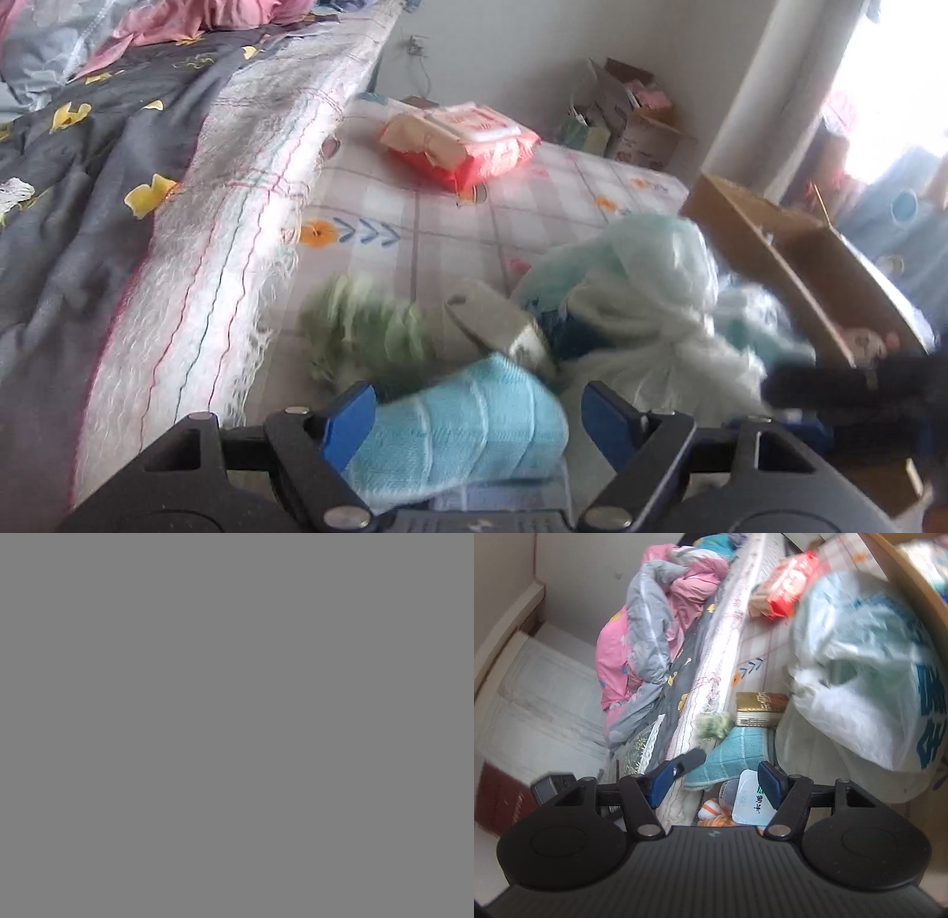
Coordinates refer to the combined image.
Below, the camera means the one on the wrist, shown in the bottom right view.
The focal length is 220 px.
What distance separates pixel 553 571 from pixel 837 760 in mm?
3428

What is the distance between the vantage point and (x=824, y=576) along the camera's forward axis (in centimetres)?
18.2

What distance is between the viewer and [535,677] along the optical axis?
2.125m

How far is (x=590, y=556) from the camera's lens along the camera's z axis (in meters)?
1.736

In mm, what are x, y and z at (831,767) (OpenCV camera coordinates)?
(91, 43, 155)

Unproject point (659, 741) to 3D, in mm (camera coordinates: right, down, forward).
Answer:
(-151, 72, 577)

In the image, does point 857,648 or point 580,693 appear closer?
point 857,648

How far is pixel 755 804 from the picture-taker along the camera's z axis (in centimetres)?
22.6

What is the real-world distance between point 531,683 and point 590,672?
0.862m

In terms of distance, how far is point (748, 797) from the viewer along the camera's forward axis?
23.1cm

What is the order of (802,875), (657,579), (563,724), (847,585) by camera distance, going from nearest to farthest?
(802,875)
(847,585)
(657,579)
(563,724)

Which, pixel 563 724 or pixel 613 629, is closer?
pixel 613 629

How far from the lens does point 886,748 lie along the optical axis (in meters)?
0.101

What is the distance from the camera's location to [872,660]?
11.7 cm

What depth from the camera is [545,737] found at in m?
2.069

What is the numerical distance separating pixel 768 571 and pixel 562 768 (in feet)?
9.005

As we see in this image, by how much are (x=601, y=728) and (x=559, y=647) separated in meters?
1.705
